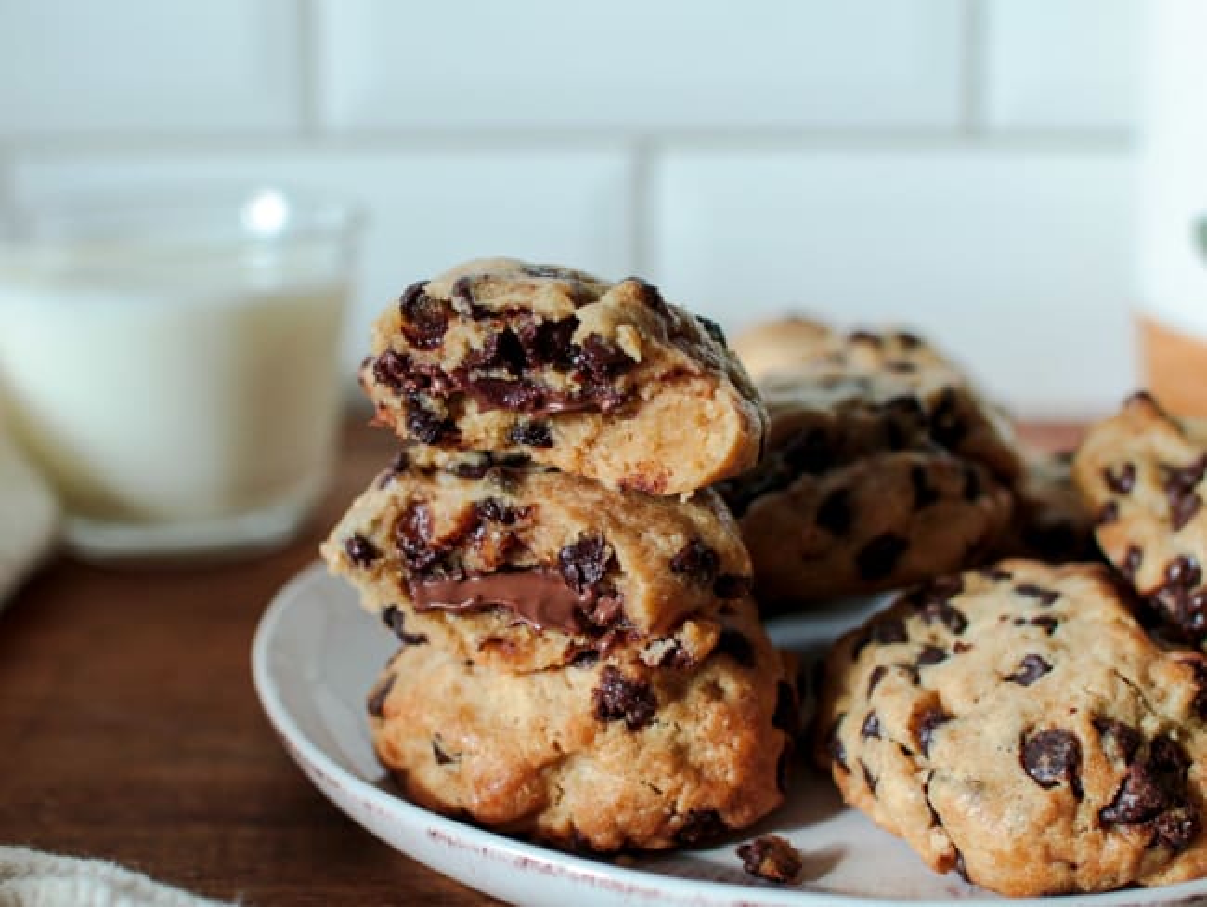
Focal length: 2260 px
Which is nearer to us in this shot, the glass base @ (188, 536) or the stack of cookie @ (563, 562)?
stack of cookie
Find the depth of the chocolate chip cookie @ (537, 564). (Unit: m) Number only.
0.364
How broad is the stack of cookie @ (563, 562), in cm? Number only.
6.1
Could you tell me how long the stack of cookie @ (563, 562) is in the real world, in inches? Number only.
3.8
